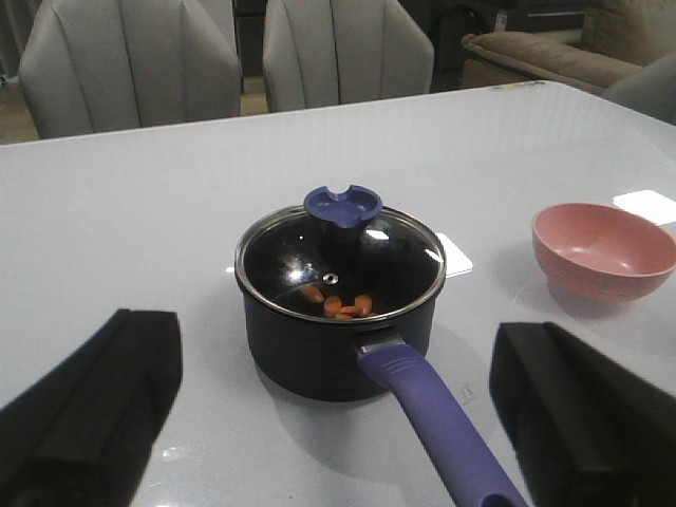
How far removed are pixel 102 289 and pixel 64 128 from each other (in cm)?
81.5

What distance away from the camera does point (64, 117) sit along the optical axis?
117.0 cm

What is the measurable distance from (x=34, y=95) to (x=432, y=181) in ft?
2.921

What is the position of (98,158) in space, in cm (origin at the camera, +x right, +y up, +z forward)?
(-35.5, 10.5, 77.1)

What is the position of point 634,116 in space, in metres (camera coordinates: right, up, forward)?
(0.545, 0.209, 0.965)

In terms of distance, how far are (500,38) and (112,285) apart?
1652 millimetres

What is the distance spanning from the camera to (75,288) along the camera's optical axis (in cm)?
51.6

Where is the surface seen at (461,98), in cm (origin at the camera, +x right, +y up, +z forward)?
(24.5, 26.3, 104.2)

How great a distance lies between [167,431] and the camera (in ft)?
1.250

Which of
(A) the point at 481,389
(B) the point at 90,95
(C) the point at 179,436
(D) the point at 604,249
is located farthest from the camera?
(B) the point at 90,95

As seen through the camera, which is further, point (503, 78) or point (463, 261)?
point (503, 78)

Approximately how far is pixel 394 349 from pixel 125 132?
0.691 meters

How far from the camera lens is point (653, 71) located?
3.556 ft

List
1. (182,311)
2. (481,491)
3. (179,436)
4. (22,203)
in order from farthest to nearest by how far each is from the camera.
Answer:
(22,203) > (182,311) > (179,436) > (481,491)

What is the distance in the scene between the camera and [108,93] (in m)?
1.253

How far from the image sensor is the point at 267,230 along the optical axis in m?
0.458

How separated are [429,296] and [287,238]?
5.32 inches

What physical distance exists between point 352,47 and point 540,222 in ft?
3.336

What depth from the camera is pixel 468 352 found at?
17.62 inches

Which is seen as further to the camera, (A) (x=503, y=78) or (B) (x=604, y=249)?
(A) (x=503, y=78)

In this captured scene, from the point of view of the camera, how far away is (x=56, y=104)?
3.760 feet

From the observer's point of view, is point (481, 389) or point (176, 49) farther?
point (176, 49)

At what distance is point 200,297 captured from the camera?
50.4 centimetres
